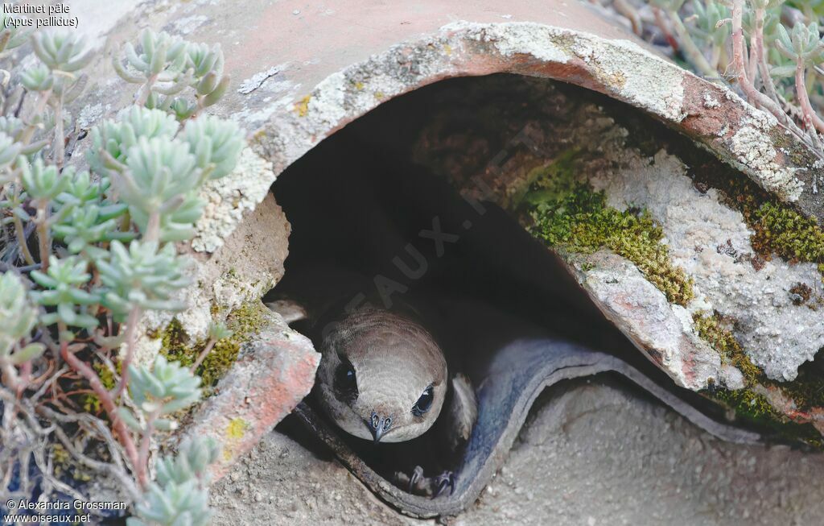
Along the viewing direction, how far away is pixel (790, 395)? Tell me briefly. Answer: I'd say 30.9 cm.
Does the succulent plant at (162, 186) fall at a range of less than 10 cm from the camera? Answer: no
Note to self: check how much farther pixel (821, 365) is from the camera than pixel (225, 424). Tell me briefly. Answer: About 4.2 cm further away.
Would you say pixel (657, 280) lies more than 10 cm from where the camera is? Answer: yes
